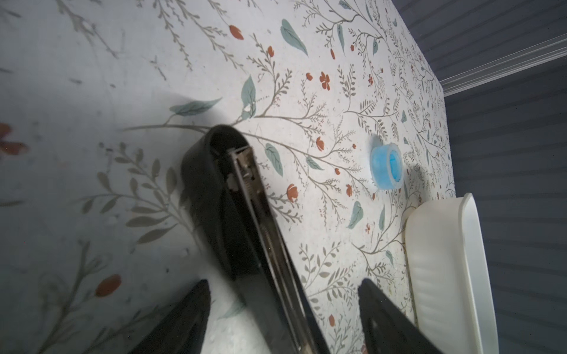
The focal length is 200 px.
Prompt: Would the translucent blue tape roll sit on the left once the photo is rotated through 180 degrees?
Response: yes

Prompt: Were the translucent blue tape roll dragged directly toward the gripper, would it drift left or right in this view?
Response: left

